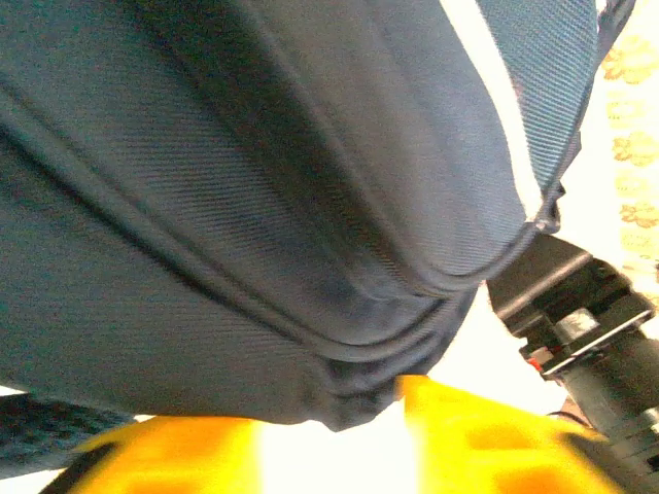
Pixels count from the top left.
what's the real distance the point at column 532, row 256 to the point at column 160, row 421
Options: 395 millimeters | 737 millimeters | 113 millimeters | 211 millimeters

211 millimeters

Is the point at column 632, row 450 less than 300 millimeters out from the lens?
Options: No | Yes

Yes

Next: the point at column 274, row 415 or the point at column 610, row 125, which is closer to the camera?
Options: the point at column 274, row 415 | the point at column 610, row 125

the point at column 274, row 415

